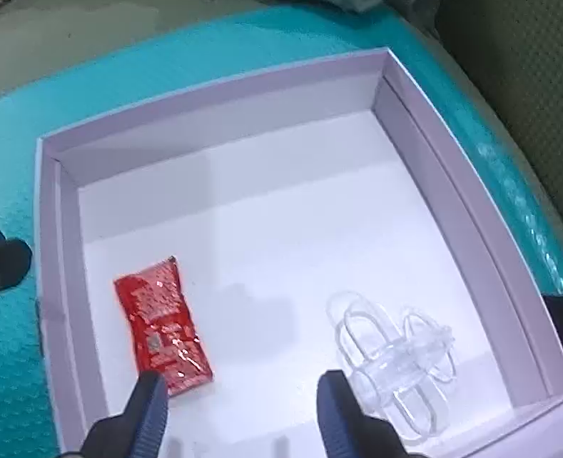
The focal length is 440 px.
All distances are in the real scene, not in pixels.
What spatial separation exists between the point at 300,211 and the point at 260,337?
0.08 meters

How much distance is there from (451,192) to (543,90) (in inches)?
5.38

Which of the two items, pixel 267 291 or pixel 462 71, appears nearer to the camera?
pixel 267 291

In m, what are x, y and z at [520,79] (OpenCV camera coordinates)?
(0.189, -0.120, 0.296)

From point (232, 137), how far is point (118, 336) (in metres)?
0.14

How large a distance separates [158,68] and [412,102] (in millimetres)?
203

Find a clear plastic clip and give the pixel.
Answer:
(395, 359)

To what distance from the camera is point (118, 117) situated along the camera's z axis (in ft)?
0.76

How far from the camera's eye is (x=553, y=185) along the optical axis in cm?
29.1

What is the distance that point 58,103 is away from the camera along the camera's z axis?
0.32 meters

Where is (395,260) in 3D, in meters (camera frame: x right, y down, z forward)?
(0.065, 0.017, 0.245)

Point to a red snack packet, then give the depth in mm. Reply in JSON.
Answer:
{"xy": [163, 324], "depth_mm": 220}

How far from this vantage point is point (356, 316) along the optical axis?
0.23 meters

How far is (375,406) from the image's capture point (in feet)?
0.67

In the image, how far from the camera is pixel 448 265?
0.801 feet

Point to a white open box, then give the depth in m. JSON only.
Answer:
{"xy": [215, 106], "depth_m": 0.253}

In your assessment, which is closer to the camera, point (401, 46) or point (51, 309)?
point (51, 309)

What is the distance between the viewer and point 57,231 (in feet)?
0.71

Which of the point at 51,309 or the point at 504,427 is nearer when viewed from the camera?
the point at 504,427

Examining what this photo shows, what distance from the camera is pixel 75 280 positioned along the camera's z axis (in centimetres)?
22.1
